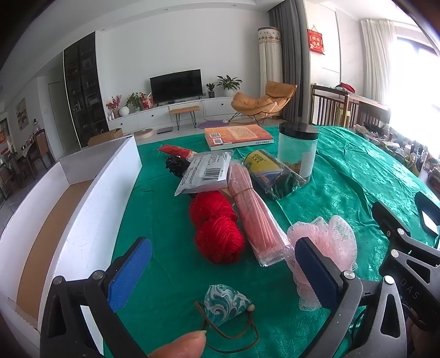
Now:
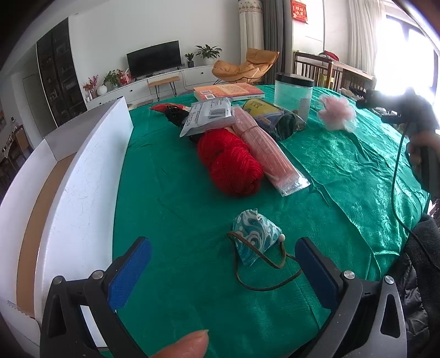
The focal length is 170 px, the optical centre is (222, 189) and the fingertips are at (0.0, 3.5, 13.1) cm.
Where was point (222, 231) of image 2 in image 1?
[197, 294]
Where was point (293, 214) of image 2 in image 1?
[269, 284]
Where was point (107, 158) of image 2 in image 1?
[109, 205]
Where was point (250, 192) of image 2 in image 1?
[230, 261]
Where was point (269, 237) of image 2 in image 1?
[234, 309]
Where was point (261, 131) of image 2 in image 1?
[253, 195]
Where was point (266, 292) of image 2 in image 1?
[225, 354]
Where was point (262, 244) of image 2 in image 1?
[227, 315]
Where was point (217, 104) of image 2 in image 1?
[214, 161]
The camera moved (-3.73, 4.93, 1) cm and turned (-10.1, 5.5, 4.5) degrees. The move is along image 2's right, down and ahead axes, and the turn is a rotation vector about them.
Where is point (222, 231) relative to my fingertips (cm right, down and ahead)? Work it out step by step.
Same point in image 1: (197, 294)
Lens distortion: large, but it has little effect on this depth
Corrected for the turn = (197, 294) rotated by (10.1, -5.5, -4.5) degrees = (190, 260)
Parallax in x = 190 − 222 = -32 px
Pixels from centre = 190 − 222 = -32 px
Depth = (focal length × move right − pixels from centre × move ahead) ÷ parallax = (170 × (-3.73) − (-32) × 1) ÷ (-32) = (-634.1 − (-32)) ÷ (-32) = -602.1 ÷ (-32) = 18.8 cm
Right of the camera = (x − centre x) × depth ÷ focal length = (222 − 222) × 18.8 ÷ 170 = 0.0 cm
Down from the camera = (y − centre y) × depth ÷ focal length = (231 − 189) × 18.8 ÷ 170 = 4.6 cm
From the fingertips = (right, down, depth) − fingertips = (0.0, 4.6, 18.8) − (0.0, 3.5, 13.1) = (0.0, 1.1, 5.7) cm
Between the fingers? no
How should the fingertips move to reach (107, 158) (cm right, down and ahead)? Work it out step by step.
Same point in image 1: (109, 205)
Lens distortion: too large to triangulate
Depth by eye ≈ 21.6 cm
Right of the camera ≈ -17.8 cm
Down from the camera ≈ -4.8 cm
From the fingertips = (right, down, depth) − fingertips = (-17.8, -4.8, 21.6) − (0.0, 3.5, 13.1) = (-17.8, -8.3, 8.5) cm
Between the fingers? no
